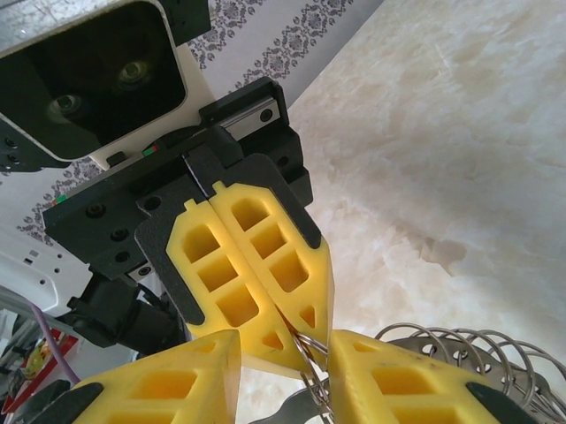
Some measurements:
Operator: Which is the closer of the two, point [500, 274] or point [409, 13]?
Robot: point [500, 274]
Operator: depth check: point [432, 147] vs point [22, 98], which is farther
Robot: point [432, 147]
Operator: How far away does point [272, 81] sit from the point where this was shot? In inches, please.
Robot: 5.7
Operator: Please report the distance between the lens and point [56, 66]. In inches, please.
Robot: 3.3
Operator: Camera distance of point [266, 223]? In inches, please.
Robot: 4.5
